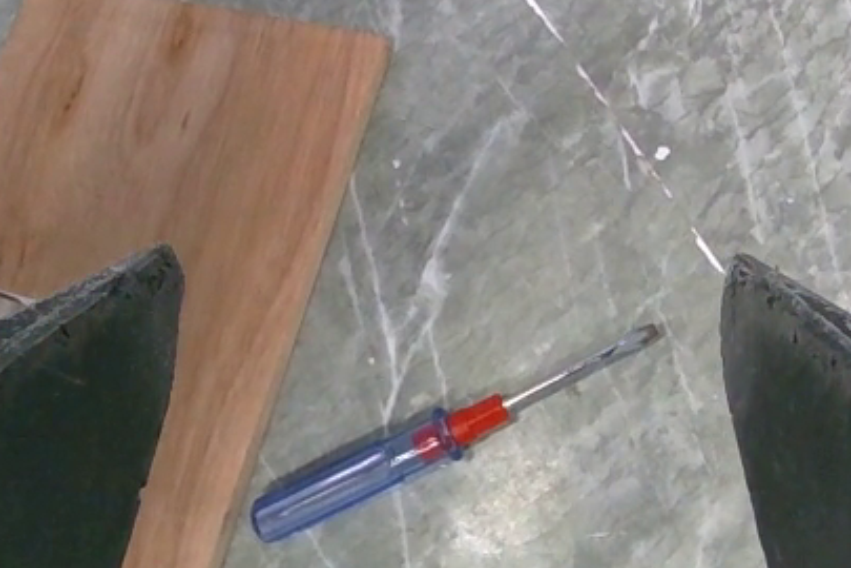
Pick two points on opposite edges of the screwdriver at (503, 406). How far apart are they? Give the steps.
Physical size ≈ 19.4 cm
Endpoints: (253, 521), (662, 334)
Size in pixels = sqrt((662 - 253)^2 + (521 - 334)^2) = 450 px
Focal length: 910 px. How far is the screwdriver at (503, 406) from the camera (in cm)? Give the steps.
Distance = focal length * physical size / size in pixels = 910 * 19.4 / 450 = 39.2 cm
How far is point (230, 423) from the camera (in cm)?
41.0
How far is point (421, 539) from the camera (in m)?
0.39
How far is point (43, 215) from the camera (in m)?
0.46
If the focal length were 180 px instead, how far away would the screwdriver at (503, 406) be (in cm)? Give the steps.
Distance = focal length * physical size / size in pixels = 180 * 19.4 / 450 = 7.8 cm
